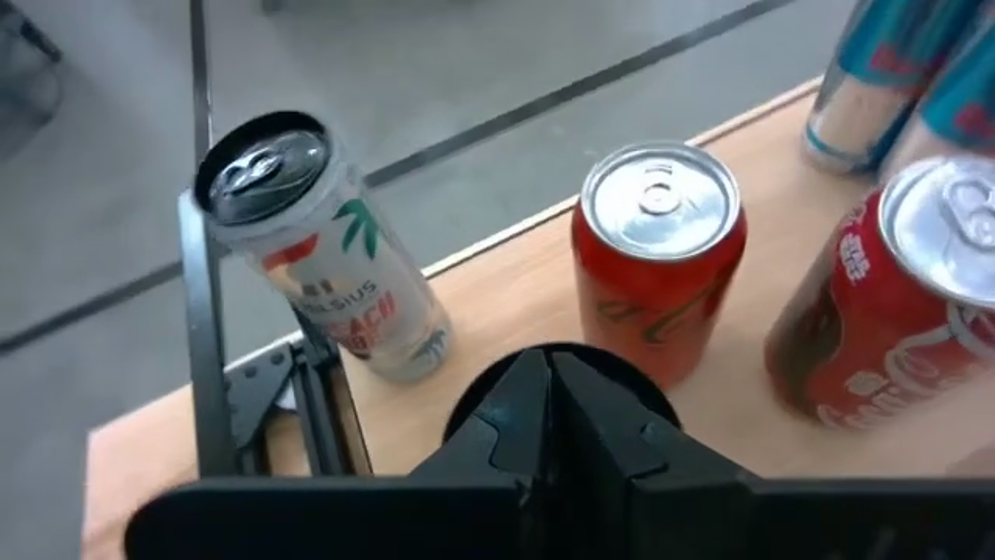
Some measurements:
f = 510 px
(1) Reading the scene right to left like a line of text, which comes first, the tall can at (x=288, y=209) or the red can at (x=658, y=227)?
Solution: the red can
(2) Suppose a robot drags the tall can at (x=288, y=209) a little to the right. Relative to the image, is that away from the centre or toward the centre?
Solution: toward the centre
